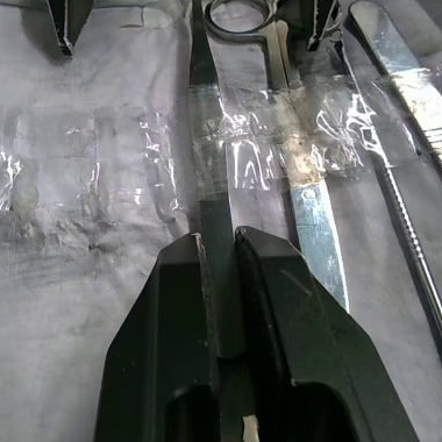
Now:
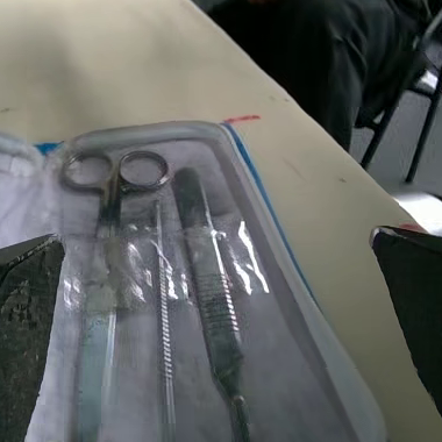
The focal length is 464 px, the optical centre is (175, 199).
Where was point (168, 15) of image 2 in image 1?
out of view
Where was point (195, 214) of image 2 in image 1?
[398, 57]
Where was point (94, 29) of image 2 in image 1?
out of view
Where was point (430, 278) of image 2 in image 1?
on the gripper
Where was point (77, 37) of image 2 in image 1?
out of view
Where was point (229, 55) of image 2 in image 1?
out of view
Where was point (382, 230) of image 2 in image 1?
on the gripper
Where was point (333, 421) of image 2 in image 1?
out of view
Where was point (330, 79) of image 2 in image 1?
out of view
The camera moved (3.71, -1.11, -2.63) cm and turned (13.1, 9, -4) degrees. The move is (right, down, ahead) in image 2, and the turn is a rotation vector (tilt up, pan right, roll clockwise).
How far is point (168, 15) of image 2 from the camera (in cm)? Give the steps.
In image 1: out of view, so can't triangulate
Depth: about 38.5 cm
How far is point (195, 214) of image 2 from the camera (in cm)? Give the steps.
In image 1: (398, 57)
Lens distortion: small
Without the rotation = (398, 57) rotated by (-13.1, -9, 4) degrees = (312, 184)
Shift in x = 312 - 195 = 117 px
Pixels from centre = 312 - 175 = 137 px
Depth = (focal length * move right - pixels from centre * move ahead) / shift = (464 * 3.71 - 137 * (-2.63)) / 117 = (1721.44 - (-360.31)) / 117 = 2081.75 / 117 = 17.8 cm
